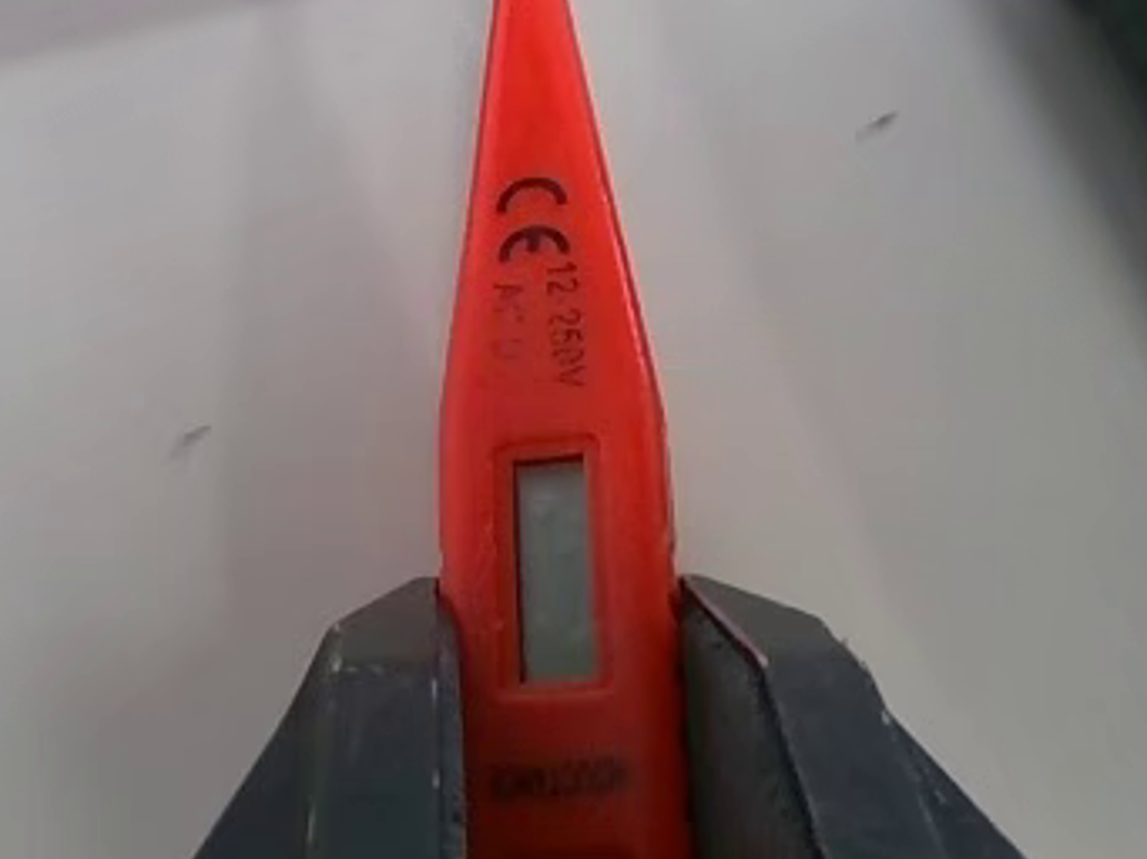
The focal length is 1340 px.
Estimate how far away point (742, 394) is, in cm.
11.2
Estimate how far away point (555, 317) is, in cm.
10.0
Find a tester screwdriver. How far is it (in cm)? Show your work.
Pixel: (565, 588)
Endpoints: (445, 549), (673, 539)
Apparent size = sqrt((673 - 445)^2 + (549 - 539)^2) = 228 px
Actual size: about 1.6 cm
Distance = focal length * actual size / apparent size = 1340 * 1.6 / 228 = 9.4 cm
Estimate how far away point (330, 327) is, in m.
0.118
